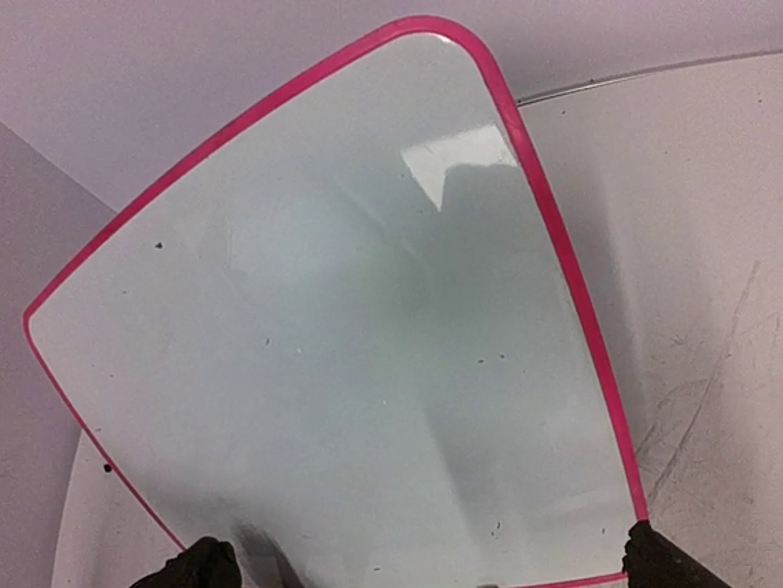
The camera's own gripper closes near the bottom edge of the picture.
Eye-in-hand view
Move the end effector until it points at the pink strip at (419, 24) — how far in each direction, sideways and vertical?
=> Left by 0.4 centimeters, up by 11.8 centimeters
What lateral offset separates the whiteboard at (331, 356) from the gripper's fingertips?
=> Left by 4.3 centimeters
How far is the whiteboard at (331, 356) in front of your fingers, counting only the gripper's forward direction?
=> 11.3 centimeters
